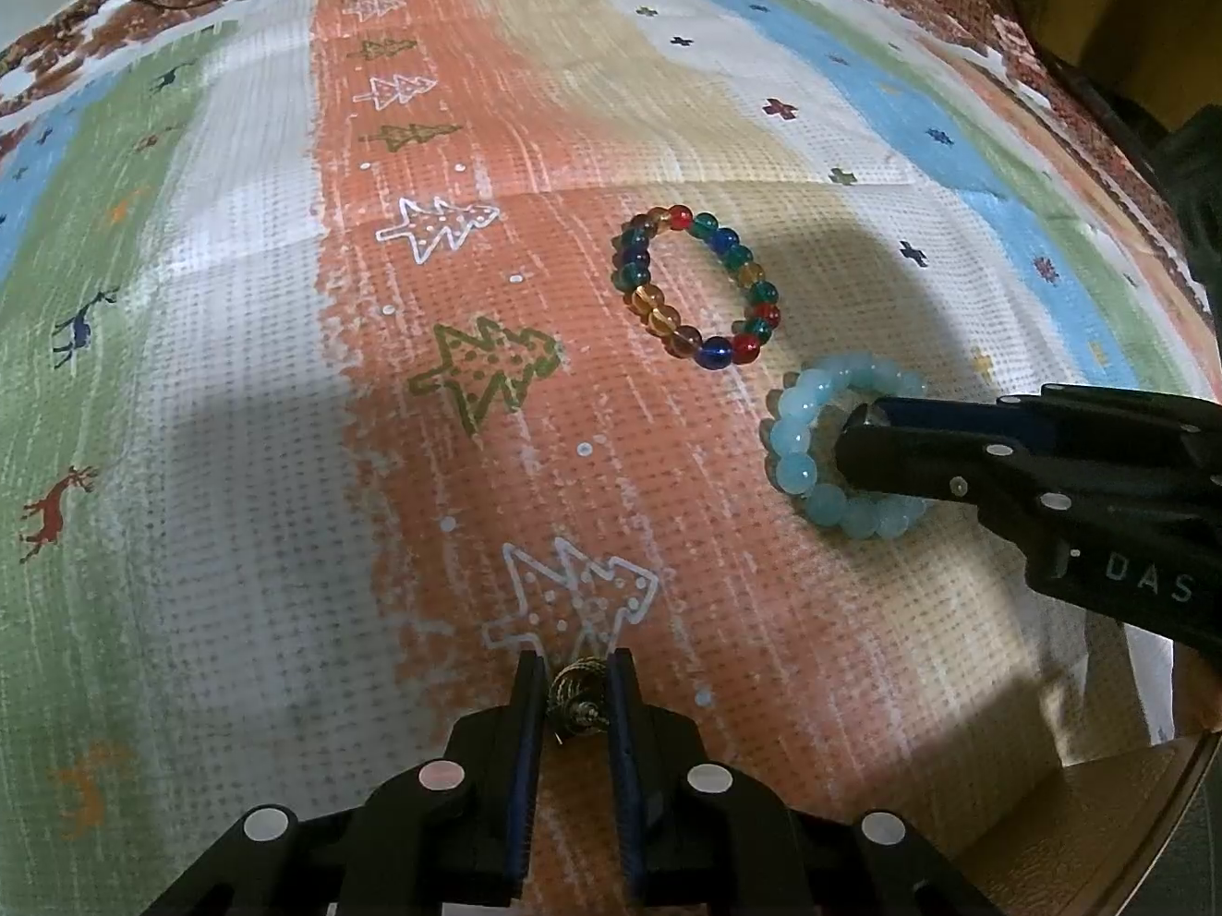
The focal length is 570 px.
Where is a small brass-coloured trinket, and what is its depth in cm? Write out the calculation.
Pixel: (578, 698)
Endpoints: (575, 660), (577, 735)
Size in the image = √((577 - 575)² + (735 - 660)²) = 75 px
Physical size ≈ 1.7 cm
Depth = focal length · physical size / size in the image = 570 · 1.7 / 75 = 12.9 cm
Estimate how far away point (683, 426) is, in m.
0.15
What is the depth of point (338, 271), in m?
0.16
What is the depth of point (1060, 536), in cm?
7.7
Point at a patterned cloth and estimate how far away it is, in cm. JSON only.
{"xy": [193, 477], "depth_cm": 12.9}
